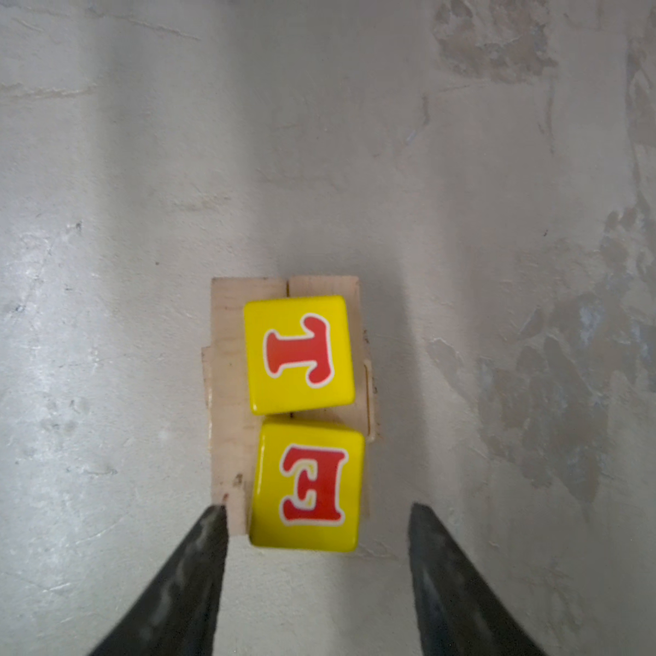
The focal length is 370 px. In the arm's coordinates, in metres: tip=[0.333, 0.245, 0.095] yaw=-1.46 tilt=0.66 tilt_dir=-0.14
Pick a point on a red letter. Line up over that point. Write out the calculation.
Red letter: pixel (315, 463)
Where the gripper would land: (313, 531)
Error right in the picture ≈ 0.001 m
Error up in the picture ≈ 0.016 m
Picture right, in the arm's axes = (cos(yaw), sin(yaw)) = (cos(-1.46), sin(-1.46)) = (0.111, -0.994)
Picture up, in the arm's axes = (-sin(yaw), cos(yaw)) = (0.994, 0.111)
Move = error right × picture right + error up × picture up = 0.001 × (0.111, -0.994) + 0.016 × (0.994, 0.111) = (0.016, 0.001) m
Target = tip + move = (0.333, 0.245) + (0.016, 0.001) = (0.349, 0.246) m
Length of the move = √(0.016² + 0.001²) = 0.016 m
Already lined up (within 0.02 m)? 0.016 < 0.02, so yes
